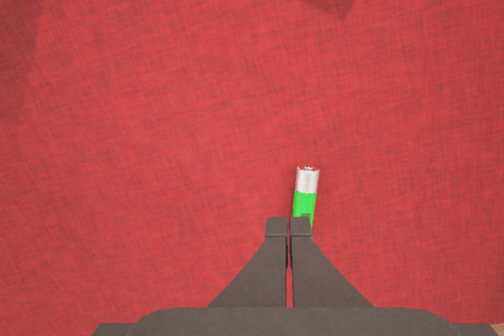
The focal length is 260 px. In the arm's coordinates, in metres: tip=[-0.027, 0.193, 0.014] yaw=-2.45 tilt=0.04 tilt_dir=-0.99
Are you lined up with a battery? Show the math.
Battery: pixel (305, 191)
Where the gripper would land: (287, 188)
Gap right in the image: about 0.012 m
Gap up in the image: about 0.003 m
Image right, in the arm's axes = (cos(yaw), sin(yaw)) = (cos(-2.45), sin(-2.45)) = (-0.770, -0.638)
Image up, in the arm's axes = (-sin(yaw), cos(yaw)) = (0.638, -0.770)
Move = gap right * image right + gap up * image up = 0.012 * (-0.770, -0.638) + 0.003 * (0.638, -0.770) = (-0.007, -0.010) m
Target = tip + move = (-0.027, 0.193) + (-0.007, -0.010) = (-0.034, 0.183) m
Distance to move = sqrt((-0.007)^2 + (-0.010)^2) = 0.012 m
Lined up (within 0.02 m)? 0.012 < 0.02, so yes
